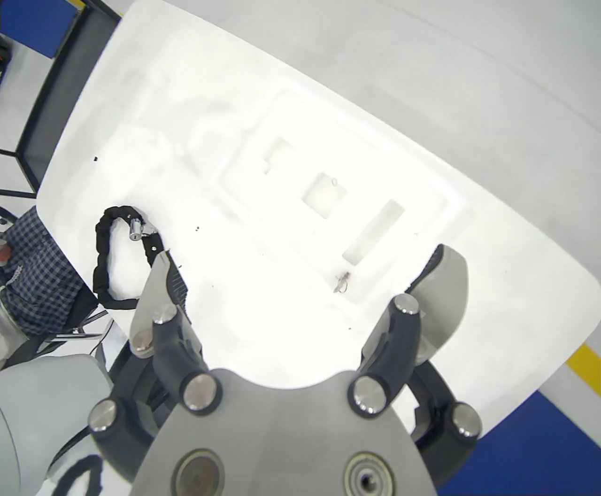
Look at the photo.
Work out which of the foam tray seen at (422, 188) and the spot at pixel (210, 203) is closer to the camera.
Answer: Pretty sure it's the foam tray seen at (422, 188).
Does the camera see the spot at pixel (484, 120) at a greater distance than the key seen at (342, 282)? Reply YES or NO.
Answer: YES
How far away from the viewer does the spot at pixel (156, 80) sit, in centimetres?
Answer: I'd estimate 42.5 cm.
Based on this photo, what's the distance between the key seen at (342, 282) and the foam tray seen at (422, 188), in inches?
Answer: 6.3 in or so.
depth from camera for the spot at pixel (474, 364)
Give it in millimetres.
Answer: Close to 284 mm.
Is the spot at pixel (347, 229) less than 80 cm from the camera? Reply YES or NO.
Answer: YES
